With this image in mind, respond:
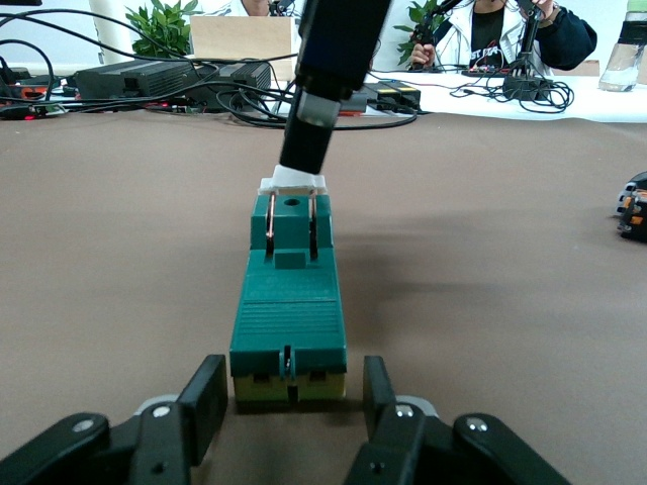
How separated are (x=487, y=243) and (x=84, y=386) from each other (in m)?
0.248

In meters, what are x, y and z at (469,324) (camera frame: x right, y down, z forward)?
(0.073, 0.040, 0.198)

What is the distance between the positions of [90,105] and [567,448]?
0.710 metres

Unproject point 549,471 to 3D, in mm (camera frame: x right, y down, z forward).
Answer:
(52, 52, 90)

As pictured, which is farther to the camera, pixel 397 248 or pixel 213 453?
pixel 397 248

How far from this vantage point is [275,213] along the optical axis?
0.199 m

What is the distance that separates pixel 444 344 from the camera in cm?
18.7

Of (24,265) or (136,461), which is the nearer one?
(136,461)

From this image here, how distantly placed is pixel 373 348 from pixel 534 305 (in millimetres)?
97

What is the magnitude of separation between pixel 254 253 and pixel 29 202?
9.65 inches

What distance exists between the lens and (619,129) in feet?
1.860

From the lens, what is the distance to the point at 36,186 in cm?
34.8

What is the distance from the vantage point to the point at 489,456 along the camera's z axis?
95 mm

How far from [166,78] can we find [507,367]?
688 millimetres

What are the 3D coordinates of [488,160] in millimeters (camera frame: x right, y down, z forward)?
(182, -97, 436)

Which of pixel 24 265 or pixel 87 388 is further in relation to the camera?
pixel 24 265

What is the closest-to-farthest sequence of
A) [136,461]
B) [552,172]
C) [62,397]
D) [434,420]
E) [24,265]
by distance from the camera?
[136,461] < [434,420] < [62,397] < [24,265] < [552,172]

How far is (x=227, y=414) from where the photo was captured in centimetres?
15.1

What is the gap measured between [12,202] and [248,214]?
0.649ft

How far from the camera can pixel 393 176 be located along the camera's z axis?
0.387m

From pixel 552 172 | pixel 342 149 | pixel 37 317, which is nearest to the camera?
pixel 37 317

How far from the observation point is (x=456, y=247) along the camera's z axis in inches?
10.48

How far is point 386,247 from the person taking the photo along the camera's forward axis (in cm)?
26.5
